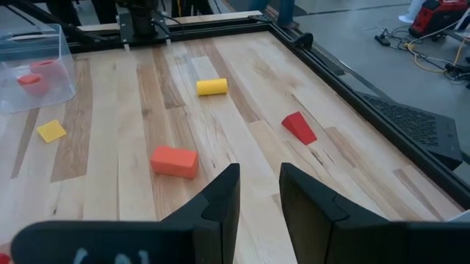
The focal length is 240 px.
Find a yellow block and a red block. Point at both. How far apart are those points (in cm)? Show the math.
Yellow block: at (51, 130), depth: about 39.1 cm
Red block: at (294, 123), depth: about 41.8 cm
Offset in the image plane: about 40.9 cm
Depth offset = 41.8 - 39.1 = 2.7 cm
Distance = sqrt(offset in the image plane^2 + depth offset^2) = sqrt(40.9^2 + 2.7^2) = 41.0 cm
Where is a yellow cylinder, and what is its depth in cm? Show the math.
Location: (214, 86)
Edges: (196, 88), (227, 85)
Apparent size = sqrt((227 - 196)^2 + (88 - 85)^2) = 31 px
Physical size: about 6.2 cm
Depth = focal length * physical size / apparent size = 240 * 6.2 / 31 = 48.0 cm
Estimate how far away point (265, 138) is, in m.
0.411
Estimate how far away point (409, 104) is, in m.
2.039
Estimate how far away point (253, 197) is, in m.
0.330
